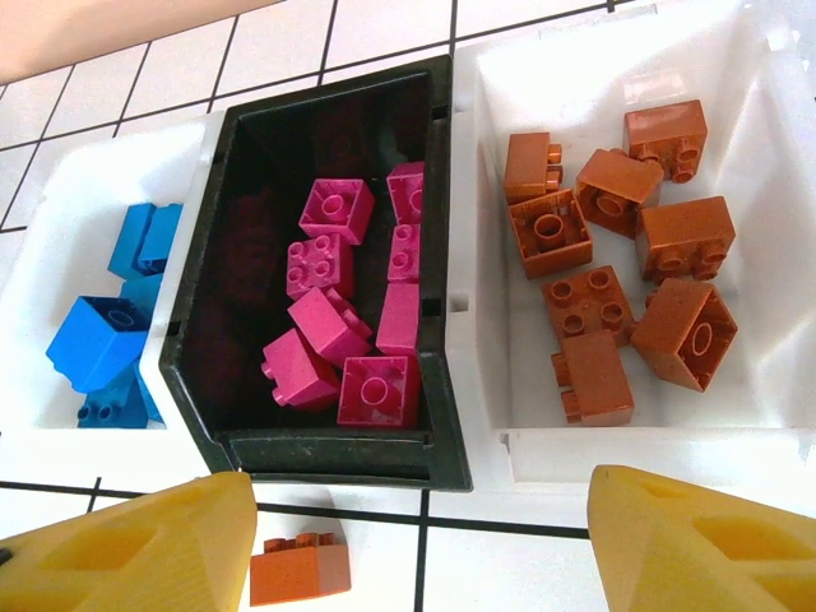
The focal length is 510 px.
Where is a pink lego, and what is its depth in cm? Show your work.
Position in the image: (338, 207)
Opposite edges: (307, 203), (369, 214)
Size in pixels = √((369 − 307)² + (214 − 203)²) = 63 px
Physical size ≈ 3.6 cm
Depth = focal length × physical size / size in pixels = 510 × 3.6 / 63 = 29.1 cm
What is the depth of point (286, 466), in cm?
21.7
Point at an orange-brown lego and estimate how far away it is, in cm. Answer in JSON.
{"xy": [684, 334], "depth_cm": 18.2}
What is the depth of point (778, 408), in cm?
19.1
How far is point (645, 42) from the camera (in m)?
0.200
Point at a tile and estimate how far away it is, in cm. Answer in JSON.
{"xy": [372, 28], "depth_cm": 37.1}
